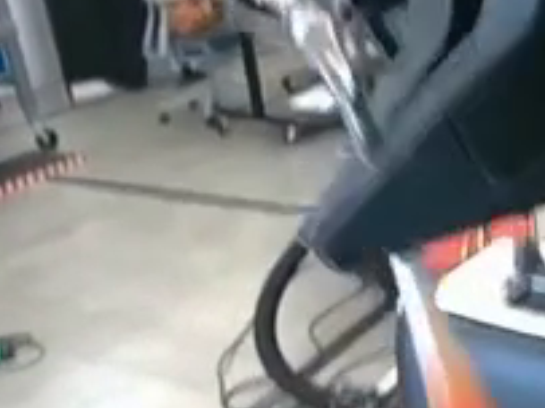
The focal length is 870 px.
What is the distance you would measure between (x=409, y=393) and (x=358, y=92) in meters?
0.322

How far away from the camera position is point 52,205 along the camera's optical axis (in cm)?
447.4

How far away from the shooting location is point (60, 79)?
5766 mm

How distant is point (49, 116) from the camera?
5777 mm

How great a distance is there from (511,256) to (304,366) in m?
2.161

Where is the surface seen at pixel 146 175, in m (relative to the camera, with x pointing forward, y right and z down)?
(4.725, -0.615, -0.131)

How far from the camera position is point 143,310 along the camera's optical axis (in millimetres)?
3179

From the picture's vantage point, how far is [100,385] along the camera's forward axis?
2.706 m

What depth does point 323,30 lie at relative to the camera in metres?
0.176

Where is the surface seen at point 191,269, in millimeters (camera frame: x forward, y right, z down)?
(3468, -293, 258)

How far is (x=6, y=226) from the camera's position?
13.940 feet

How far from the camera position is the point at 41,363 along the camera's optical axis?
2904 mm

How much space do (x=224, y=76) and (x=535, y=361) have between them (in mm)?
5567

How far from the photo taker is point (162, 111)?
5988 mm

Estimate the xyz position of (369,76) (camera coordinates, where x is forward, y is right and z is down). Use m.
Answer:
(0.184, 0.021, -0.026)
